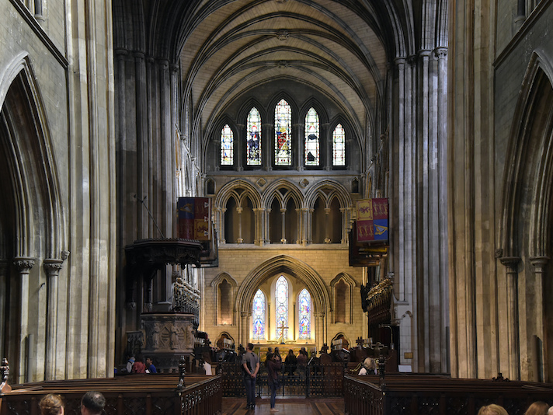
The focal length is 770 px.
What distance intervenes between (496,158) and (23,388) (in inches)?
318

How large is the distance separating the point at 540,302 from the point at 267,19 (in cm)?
2141

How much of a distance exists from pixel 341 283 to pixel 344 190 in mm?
4452

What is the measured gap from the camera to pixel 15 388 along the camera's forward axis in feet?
30.8

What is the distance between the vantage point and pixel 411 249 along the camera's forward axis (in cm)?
2325

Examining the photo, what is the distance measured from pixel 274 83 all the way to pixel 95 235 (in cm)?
2529

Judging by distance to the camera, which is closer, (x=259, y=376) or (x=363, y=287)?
(x=259, y=376)

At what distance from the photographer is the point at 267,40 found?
3279 centimetres

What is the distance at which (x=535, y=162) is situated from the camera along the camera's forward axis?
37.7 ft

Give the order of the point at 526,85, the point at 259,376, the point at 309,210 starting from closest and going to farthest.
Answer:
the point at 526,85, the point at 259,376, the point at 309,210

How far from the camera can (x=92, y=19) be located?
13.4 metres

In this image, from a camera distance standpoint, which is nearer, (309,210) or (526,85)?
(526,85)

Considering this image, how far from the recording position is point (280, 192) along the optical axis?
3684 cm

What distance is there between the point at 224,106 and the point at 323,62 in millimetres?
5859

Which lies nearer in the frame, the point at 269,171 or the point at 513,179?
the point at 513,179

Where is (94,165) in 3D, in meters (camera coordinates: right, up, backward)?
(-3.15, 0.73, -13.31)

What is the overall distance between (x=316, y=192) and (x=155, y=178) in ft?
49.1

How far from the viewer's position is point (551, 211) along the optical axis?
11385 mm

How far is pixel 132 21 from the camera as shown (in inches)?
863

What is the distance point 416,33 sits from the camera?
75.5ft

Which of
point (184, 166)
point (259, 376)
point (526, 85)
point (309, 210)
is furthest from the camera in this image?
point (309, 210)

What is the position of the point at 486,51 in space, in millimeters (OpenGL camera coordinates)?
(3640, 2698, -13265)

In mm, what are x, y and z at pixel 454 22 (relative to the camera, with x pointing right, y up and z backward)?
(3344, 3460, -14370)
